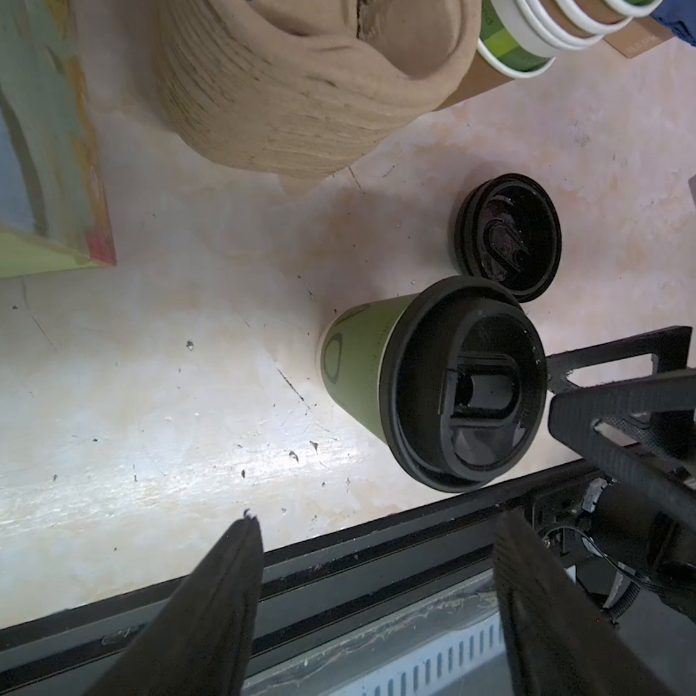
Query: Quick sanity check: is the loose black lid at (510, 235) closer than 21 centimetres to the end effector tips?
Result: no
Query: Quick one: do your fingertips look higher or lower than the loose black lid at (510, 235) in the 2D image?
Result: lower
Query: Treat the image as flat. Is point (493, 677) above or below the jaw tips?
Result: below
